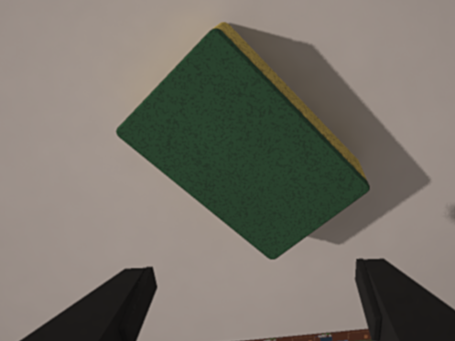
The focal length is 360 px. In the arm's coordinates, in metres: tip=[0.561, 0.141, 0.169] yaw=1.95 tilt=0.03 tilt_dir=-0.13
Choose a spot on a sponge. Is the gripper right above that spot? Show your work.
Sponge: at (244, 144)
Going straight down, the gripper lands at: (264, 167)
Offset right in the image ≈ -0.009 m
Offset up in the image ≈ 0.013 m
Image right, in the arm's axes = (cos(yaw), sin(yaw)) = (cos(1.95), sin(1.95)) = (-0.370, 0.929)
Image up, in the arm's axes = (-sin(yaw), cos(yaw)) = (-0.929, -0.370)
Move = offset right × image right + offset up × image up = -0.009 × (-0.370, 0.929) + 0.013 × (-0.929, -0.370) = (-0.009, -0.013) m
Goal = tip + move = (0.561, 0.141) + (-0.009, -0.013) = (0.552, 0.128) m
Length of the move = √((-0.009)² + (-0.013)²) = 0.016 m
Lined up (within 0.02 m)? 0.016 < 0.02, so yes
